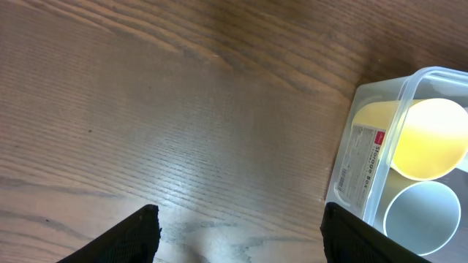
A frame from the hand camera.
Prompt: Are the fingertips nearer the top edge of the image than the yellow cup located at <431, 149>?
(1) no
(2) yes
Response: 1

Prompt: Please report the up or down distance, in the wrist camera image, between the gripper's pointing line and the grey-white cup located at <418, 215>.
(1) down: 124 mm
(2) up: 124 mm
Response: 1

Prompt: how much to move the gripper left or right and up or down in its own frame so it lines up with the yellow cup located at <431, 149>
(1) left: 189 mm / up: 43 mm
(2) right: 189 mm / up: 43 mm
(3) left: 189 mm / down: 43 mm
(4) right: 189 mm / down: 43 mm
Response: 4

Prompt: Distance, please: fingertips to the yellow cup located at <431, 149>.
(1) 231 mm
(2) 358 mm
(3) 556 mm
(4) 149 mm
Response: 1

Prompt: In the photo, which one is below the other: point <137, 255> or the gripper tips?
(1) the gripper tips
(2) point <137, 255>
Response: 2

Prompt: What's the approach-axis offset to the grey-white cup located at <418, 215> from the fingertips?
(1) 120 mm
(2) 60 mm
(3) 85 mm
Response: 1

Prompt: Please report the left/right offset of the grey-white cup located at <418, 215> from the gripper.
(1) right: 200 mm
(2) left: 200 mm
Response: 1

